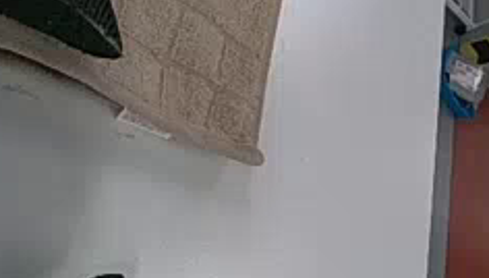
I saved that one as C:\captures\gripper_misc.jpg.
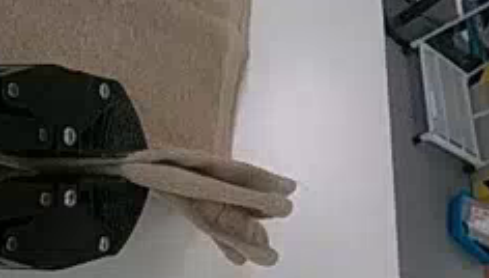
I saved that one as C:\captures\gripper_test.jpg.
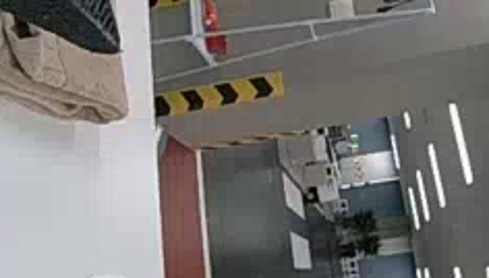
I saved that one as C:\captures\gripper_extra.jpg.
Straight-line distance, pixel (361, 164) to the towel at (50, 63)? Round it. 413 inches
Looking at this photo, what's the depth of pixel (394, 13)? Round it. 81 inches
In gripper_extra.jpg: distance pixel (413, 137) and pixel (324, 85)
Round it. 302 inches
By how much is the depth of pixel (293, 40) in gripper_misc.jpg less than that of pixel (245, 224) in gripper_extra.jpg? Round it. 159 inches
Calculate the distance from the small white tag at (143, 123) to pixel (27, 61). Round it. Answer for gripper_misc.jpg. 2 inches
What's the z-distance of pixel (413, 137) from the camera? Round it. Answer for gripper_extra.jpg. 368 inches
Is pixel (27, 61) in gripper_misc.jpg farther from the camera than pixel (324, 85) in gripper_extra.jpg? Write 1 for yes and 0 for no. 0
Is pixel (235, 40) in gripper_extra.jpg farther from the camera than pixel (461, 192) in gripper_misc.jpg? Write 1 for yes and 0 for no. 1
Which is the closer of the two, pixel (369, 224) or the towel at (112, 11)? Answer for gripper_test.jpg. the towel at (112, 11)
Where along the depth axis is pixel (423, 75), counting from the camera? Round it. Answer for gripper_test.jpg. 80 inches
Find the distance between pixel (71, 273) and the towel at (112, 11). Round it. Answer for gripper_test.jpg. 6 inches
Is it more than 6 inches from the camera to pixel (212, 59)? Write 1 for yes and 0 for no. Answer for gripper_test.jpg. 1
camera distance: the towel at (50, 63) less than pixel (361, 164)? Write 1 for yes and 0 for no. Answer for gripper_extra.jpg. 1
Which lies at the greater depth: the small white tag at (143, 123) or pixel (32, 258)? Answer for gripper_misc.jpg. the small white tag at (143, 123)
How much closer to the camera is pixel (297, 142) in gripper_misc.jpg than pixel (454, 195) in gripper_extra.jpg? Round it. 268 inches
